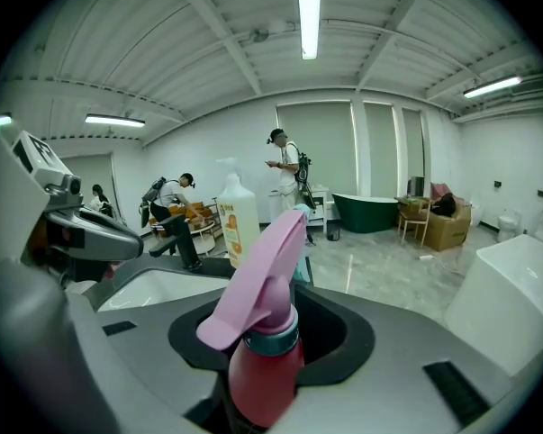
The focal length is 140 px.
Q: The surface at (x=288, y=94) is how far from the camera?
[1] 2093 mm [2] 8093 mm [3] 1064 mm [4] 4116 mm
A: 1
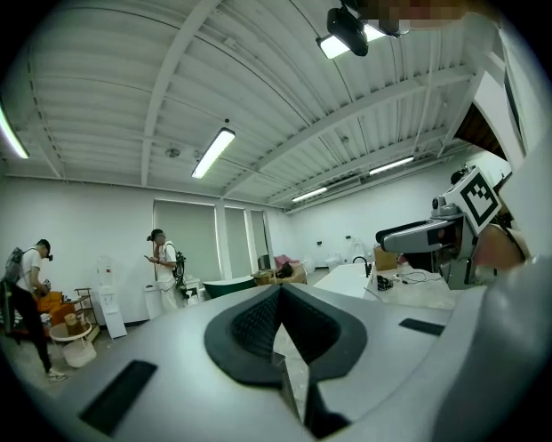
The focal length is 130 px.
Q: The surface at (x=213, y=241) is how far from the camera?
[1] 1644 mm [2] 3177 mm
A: 2
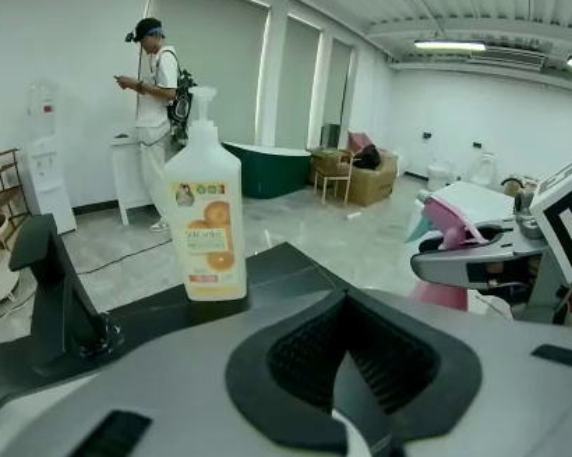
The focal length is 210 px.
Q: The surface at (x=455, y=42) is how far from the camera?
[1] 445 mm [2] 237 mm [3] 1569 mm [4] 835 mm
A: 3
